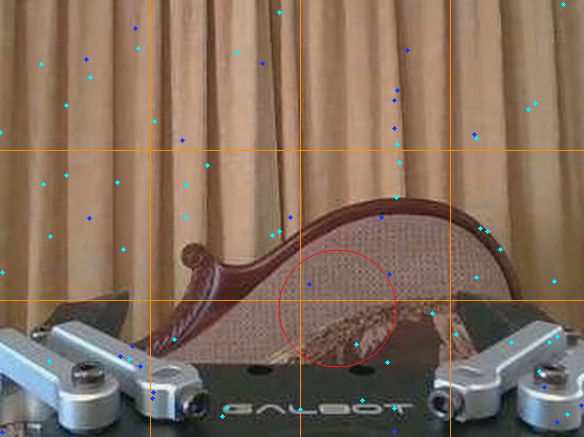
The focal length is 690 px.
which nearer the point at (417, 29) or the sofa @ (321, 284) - The sofa @ (321, 284).
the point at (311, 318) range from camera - 1.67 m.
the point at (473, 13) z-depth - 2.35 m.
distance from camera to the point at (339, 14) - 2.33 m.
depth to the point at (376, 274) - 1.70 m.
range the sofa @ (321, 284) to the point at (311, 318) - 0.09 m.
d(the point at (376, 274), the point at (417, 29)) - 1.04 m.
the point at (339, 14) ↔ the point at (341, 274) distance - 1.05 m.
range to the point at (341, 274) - 1.70 m.
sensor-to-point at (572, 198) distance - 2.36 m.
